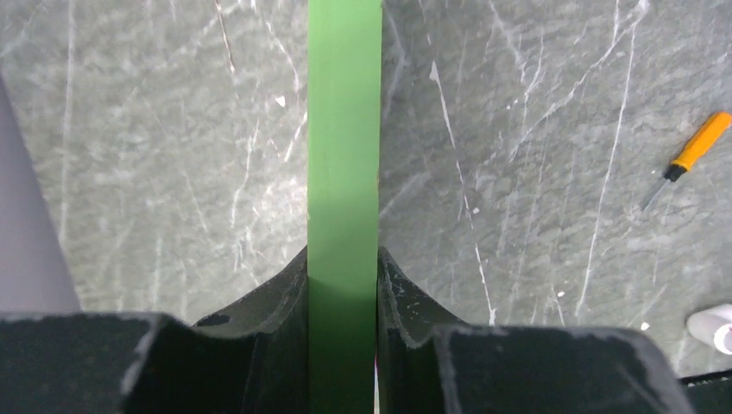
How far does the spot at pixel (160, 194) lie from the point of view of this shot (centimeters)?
approximately 45.1 cm
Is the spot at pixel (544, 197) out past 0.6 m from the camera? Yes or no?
no
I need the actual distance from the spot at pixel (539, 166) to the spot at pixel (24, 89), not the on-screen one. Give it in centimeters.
approximately 61.9 cm
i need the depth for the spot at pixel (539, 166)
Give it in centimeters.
approximately 42.3 cm
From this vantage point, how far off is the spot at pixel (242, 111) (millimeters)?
approximately 434 mm
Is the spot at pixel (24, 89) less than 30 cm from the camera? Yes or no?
no
